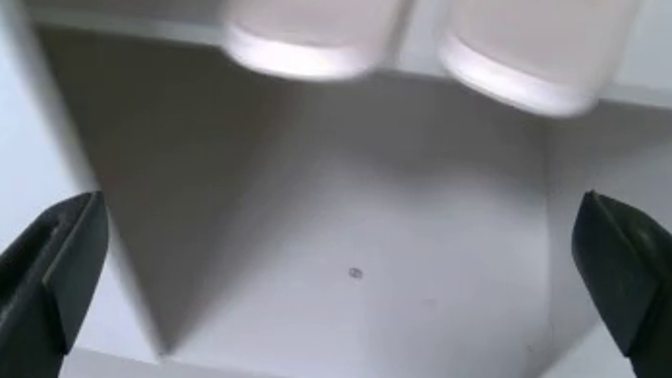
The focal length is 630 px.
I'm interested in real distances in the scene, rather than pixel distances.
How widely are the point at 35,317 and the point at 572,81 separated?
21.9cm

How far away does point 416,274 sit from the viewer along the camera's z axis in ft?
1.536

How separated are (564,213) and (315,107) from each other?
220 mm

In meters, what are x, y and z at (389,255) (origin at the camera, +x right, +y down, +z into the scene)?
(0.039, 0.051, 0.476)

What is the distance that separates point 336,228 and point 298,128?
100mm

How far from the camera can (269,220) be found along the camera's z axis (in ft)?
1.601

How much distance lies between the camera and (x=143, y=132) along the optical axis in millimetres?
528

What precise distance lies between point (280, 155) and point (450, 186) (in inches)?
5.49

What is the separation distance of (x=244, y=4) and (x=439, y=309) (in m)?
0.271

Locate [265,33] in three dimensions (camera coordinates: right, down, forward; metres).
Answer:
(-0.029, -0.062, 0.260)

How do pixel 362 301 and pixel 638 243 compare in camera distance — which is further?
pixel 362 301

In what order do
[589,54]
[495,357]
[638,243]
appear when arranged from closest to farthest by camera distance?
[638,243] < [589,54] < [495,357]

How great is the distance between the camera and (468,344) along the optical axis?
0.441 metres

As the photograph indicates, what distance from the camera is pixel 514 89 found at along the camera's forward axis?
0.250 m

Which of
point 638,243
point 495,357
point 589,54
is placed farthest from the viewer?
point 495,357

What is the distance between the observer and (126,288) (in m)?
0.337

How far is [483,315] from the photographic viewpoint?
0.453m

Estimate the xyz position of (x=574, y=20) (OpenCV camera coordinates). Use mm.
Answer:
(99, -70, 275)

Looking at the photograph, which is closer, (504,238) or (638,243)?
(638,243)

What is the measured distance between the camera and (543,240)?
48.8cm

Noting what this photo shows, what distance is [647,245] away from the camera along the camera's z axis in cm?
10.6

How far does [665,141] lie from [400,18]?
14.6 cm

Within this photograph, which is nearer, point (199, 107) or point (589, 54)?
point (589, 54)
